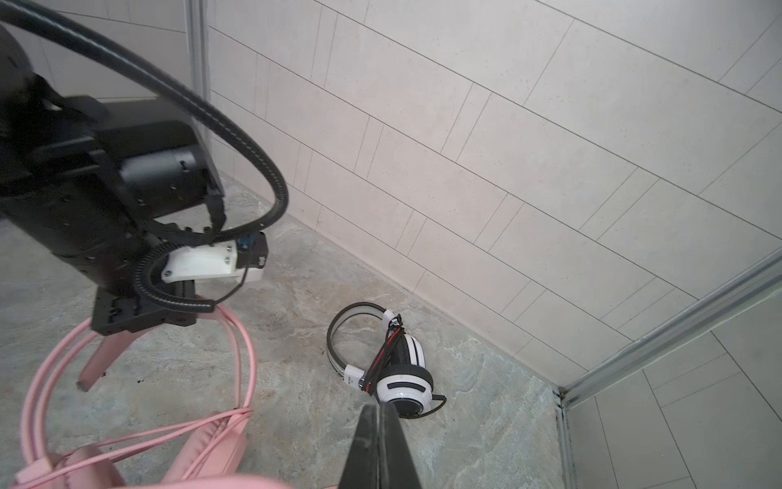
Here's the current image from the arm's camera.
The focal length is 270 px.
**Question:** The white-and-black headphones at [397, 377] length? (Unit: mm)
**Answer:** It's 251 mm long.

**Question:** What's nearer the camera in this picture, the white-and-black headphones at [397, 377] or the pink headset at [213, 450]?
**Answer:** It looks like the pink headset is nearer.

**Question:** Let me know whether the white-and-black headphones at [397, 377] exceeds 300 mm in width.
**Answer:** no

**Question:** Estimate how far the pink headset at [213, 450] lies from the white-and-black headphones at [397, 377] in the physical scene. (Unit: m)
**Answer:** Best guess: 0.277 m.

